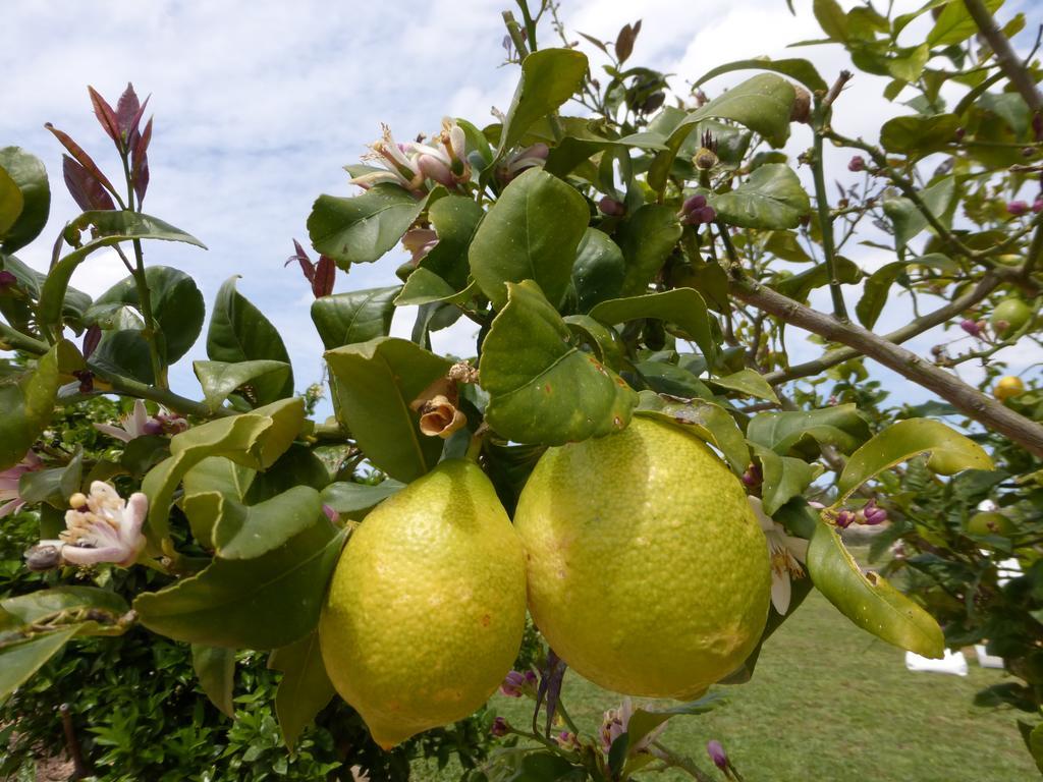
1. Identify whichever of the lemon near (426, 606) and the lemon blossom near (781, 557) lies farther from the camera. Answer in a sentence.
When the lemon near (426, 606) and the lemon blossom near (781, 557) are compared by camera distance, the farther is the lemon blossom.
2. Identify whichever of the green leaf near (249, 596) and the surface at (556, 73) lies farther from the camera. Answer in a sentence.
When the green leaf near (249, 596) and the surface at (556, 73) are compared by camera distance, the farther is the surface at (556, 73).
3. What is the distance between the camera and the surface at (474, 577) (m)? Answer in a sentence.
The range from the camera to the surface at (474, 577) is 0.279 m.
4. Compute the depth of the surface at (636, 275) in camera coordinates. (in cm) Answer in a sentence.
The camera is separated from the surface at (636, 275) by 39.2 cm.
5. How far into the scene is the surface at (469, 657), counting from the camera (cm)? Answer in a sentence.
From the viewpoint of this photo, the surface at (469, 657) is 27.5 cm away.
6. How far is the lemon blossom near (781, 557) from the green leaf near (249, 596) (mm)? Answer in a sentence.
The distance of the lemon blossom near (781, 557) from the green leaf near (249, 596) is about 176 mm.
